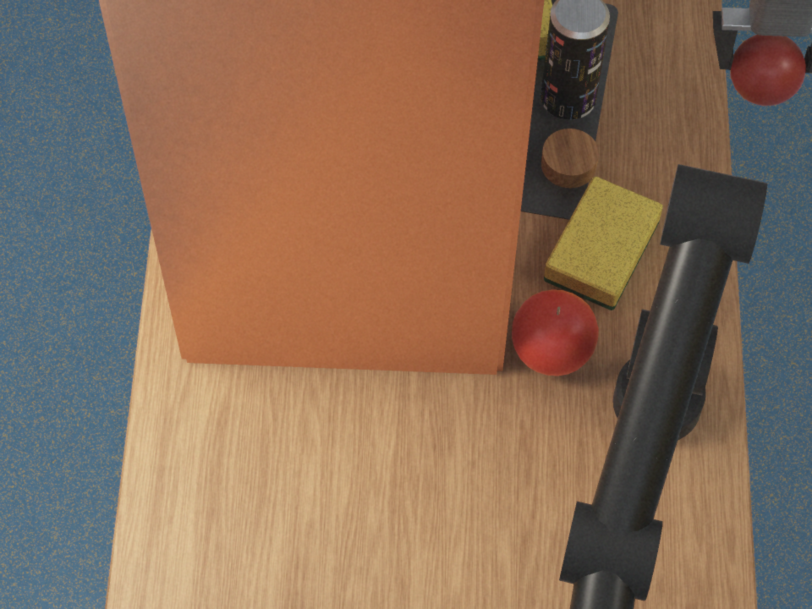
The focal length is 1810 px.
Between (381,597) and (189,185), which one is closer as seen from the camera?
(189,185)

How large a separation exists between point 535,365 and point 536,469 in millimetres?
88

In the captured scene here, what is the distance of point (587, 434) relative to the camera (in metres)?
1.565

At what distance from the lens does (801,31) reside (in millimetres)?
1398

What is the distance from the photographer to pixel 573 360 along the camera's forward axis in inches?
60.94

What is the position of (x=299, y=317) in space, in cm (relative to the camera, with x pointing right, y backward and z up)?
(-8.9, -151.3, -1.1)

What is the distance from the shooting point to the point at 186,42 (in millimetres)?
1185

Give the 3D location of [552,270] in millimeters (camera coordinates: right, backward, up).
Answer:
(131, -1613, 30)

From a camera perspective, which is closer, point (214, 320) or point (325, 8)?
point (325, 8)

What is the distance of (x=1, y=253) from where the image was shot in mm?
2440

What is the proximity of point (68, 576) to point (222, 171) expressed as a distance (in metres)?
1.037

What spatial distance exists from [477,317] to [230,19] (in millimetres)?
425

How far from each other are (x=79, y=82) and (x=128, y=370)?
468 mm

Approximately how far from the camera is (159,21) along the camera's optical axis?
116.7 centimetres

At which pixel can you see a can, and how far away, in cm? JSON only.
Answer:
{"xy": [573, 57], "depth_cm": 163.0}

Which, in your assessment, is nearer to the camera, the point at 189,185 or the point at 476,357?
the point at 189,185

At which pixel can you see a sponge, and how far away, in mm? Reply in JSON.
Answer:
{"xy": [602, 243], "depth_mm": 1622}

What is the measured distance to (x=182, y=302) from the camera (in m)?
1.498

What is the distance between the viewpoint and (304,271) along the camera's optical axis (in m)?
1.445
